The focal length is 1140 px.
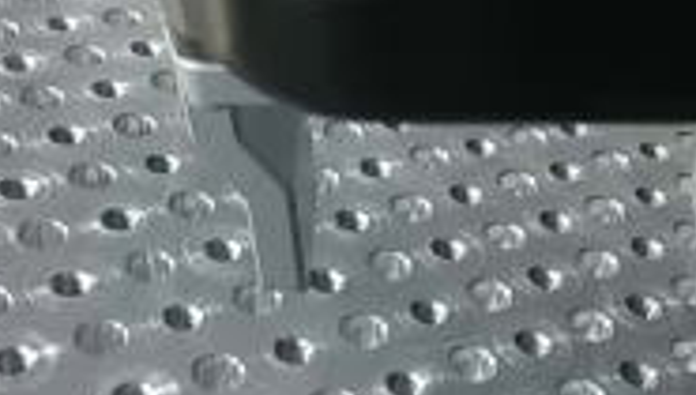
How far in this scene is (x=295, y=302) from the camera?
0.676 feet

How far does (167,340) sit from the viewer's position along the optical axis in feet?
0.635

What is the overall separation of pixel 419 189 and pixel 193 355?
6.9 centimetres

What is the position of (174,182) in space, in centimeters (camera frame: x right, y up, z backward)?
(-3.4, 0.3, -22.9)

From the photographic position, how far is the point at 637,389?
20.3cm

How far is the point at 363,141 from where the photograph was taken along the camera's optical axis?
25.1cm

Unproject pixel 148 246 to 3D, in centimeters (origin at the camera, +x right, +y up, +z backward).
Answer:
(-3.6, -0.9, -21.2)

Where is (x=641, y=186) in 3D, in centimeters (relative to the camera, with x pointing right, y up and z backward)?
(6.7, 0.3, -25.6)

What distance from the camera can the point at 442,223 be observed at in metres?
0.232

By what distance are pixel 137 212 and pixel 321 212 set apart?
36 millimetres

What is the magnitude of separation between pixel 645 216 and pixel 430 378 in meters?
0.077

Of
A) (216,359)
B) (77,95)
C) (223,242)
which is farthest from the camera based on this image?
(77,95)

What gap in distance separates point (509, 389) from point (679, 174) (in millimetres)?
91

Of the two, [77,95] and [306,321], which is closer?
[306,321]

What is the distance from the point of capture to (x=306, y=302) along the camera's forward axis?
0.207 meters

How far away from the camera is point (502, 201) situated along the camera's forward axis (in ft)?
0.795

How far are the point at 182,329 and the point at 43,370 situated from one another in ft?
0.080

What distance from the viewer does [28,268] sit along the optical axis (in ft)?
0.664

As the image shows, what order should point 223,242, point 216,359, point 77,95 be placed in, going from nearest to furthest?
point 216,359, point 223,242, point 77,95

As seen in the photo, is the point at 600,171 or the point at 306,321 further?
the point at 600,171

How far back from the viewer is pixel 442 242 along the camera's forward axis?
22.9cm

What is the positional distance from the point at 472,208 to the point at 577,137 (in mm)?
45
